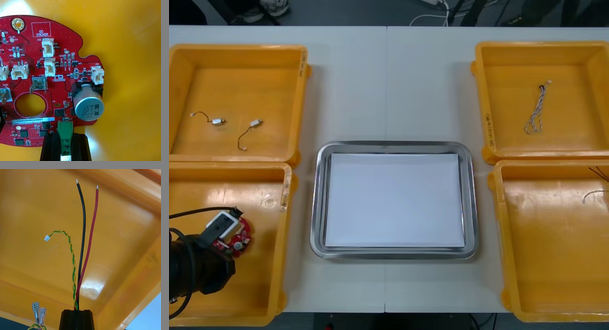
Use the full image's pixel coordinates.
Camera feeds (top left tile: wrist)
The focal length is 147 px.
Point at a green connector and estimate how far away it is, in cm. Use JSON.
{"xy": [65, 126], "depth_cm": 9.4}
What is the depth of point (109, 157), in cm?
11.1
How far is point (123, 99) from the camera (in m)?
0.10
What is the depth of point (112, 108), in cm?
10.0
